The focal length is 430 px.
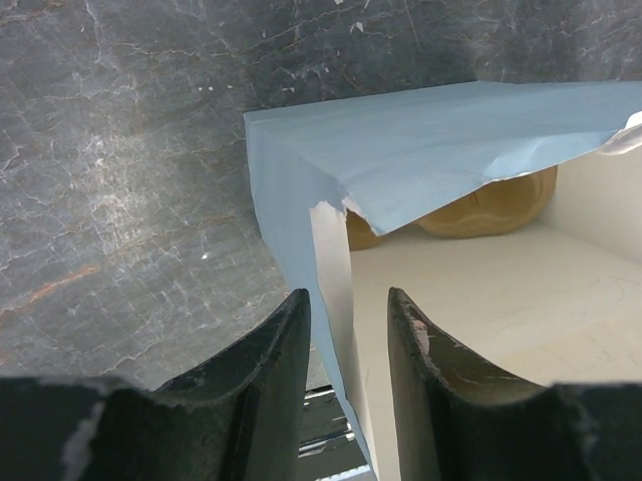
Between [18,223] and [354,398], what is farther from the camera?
[18,223]

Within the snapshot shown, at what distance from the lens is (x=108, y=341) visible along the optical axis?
14.51 inches

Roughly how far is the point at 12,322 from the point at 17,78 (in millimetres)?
178

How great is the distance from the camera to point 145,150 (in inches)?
12.94

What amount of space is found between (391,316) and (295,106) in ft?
0.838

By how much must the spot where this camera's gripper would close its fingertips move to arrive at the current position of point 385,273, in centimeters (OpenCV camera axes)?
(3.8, 0.4, 16.2)

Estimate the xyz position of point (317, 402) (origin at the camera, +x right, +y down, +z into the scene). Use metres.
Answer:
(-0.003, 0.166, 0.446)

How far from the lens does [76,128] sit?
31.3 cm

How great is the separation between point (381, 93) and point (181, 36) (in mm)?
158

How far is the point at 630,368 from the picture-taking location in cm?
19.1

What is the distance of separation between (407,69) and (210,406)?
36.1 cm

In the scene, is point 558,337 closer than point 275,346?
No

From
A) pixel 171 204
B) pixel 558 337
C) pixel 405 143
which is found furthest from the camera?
pixel 171 204

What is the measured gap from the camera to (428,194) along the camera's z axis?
0.109 meters

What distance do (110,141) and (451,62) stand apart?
279 mm

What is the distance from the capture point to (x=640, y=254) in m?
0.253

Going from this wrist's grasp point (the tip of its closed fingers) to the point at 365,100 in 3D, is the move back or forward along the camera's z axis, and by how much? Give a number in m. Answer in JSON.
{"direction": "forward", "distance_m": 0.169}

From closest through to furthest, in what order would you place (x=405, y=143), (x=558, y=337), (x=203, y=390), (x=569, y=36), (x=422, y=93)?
(x=203, y=390), (x=405, y=143), (x=558, y=337), (x=422, y=93), (x=569, y=36)

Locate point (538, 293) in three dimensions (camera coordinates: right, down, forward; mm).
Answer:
(133, 32, 255)

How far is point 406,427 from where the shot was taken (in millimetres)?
95

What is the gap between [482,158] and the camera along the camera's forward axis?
0.114 metres

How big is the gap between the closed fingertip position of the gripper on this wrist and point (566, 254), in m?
0.212

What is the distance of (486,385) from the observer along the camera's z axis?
6.8 cm

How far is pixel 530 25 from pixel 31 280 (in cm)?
46.1

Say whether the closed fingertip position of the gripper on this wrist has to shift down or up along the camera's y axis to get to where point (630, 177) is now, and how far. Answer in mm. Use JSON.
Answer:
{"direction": "up", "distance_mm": 57}

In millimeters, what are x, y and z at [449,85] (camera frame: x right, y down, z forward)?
(109, -131, 359)

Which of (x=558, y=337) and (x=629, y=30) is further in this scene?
(x=629, y=30)
